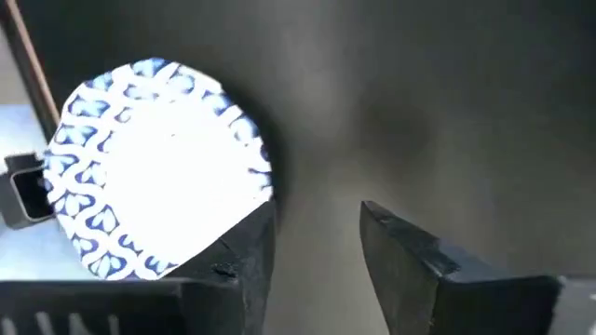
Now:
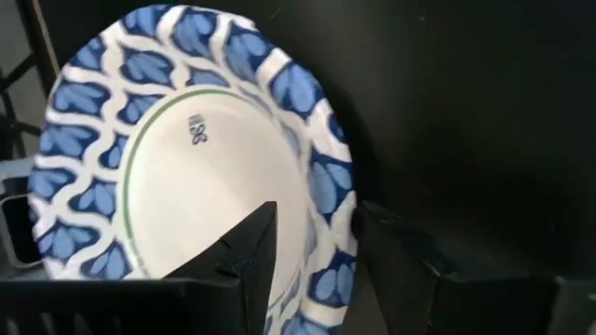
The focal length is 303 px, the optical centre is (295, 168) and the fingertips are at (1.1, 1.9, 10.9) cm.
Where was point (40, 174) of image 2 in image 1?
[54, 157]
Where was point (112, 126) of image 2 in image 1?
[108, 125]
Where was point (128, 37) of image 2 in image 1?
[132, 77]
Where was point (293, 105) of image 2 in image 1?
[240, 139]
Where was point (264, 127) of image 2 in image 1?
[221, 138]
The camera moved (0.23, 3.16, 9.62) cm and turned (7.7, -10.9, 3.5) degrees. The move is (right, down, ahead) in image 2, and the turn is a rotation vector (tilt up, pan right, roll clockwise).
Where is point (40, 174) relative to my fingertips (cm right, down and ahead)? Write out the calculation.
In image 1: (54, 157)
Lens distortion: small
Corrected for the turn = (54, 157) rotated by (-7.7, 10.9, -3.5) degrees = (136, 208)
Parallax in x = 136 - 40 = 96 px
Pixels from centre = 136 - 295 = -159 px
Depth = (focal length * move right - pixels from centre * move ahead) / parallax = (303 * 0.23 - (-159) * 9.62) / 96 = (69.69 - (-1529.58)) / 96 = 1599.27 / 96 = 16.7 cm
Right of the camera ≈ -14.3 cm
Down from the camera ≈ 0.3 cm
From the fingertips = (right, down, depth) - fingertips = (-14.3, 0.3, 16.7) - (1.1, 1.9, 10.9) = (-15.4, -1.6, 5.8) cm
Would the fingertips close on that exact spot? no
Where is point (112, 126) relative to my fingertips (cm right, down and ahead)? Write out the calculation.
In image 1: (108, 125)
Lens distortion: small
Corrected for the turn = (108, 125) rotated by (-7.7, 10.9, -3.5) degrees = (180, 177)
Parallax in x = 180 - 112 = 68 px
Pixels from centre = 180 - 295 = -115 px
Depth = (focal length * move right - pixels from centre * move ahead) / parallax = (303 * 0.23 - (-115) * 9.62) / 68 = (69.69 - (-1106.3)) / 68 = 1175.99 / 68 = 17.3 cm
Right of the camera ≈ -10.6 cm
Down from the camera ≈ -2.5 cm
From the fingertips = (right, down, depth) - fingertips = (-10.6, -2.5, 17.3) - (1.1, 1.9, 10.9) = (-11.7, -4.4, 6.4) cm
Would the fingertips close on that exact spot? no
